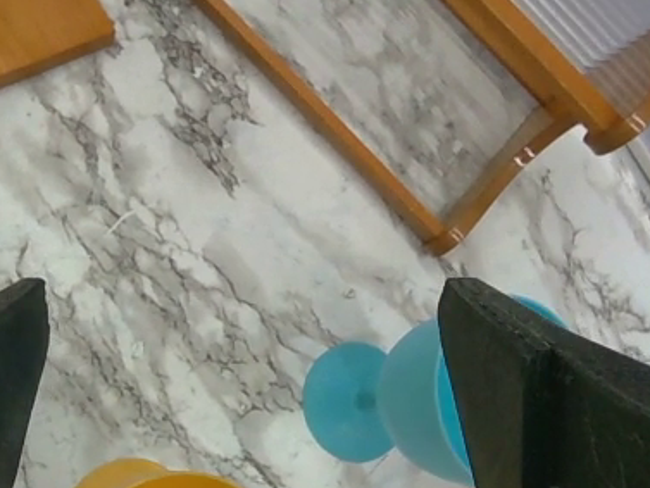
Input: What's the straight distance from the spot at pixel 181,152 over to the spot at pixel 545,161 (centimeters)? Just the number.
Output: 29.5
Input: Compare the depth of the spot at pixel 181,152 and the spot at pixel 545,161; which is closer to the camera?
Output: spot at pixel 181,152
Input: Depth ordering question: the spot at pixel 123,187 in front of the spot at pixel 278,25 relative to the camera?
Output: Yes
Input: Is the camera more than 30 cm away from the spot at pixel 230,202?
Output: Yes
